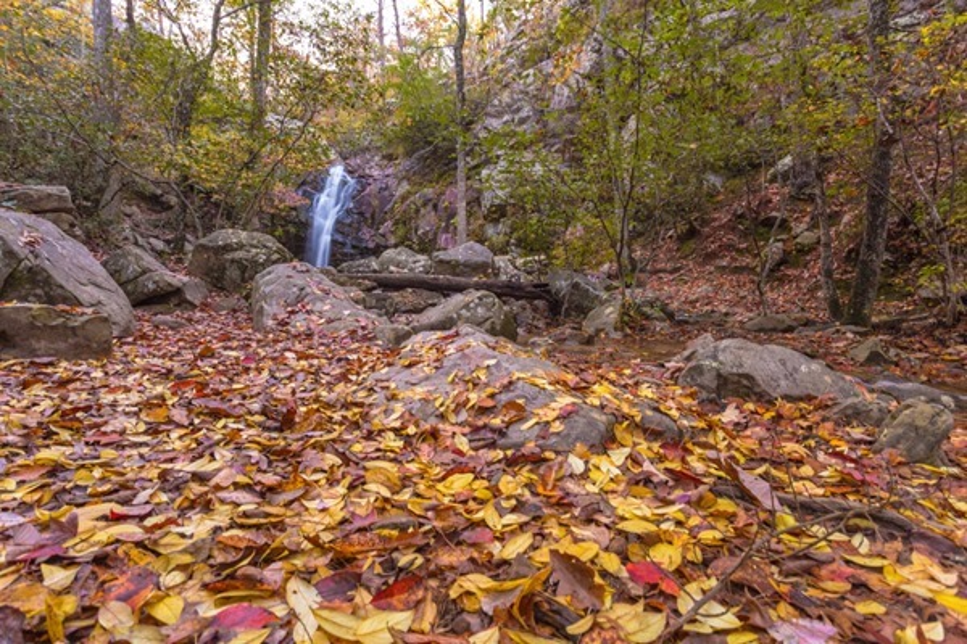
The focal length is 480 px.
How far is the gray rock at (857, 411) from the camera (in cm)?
298.4
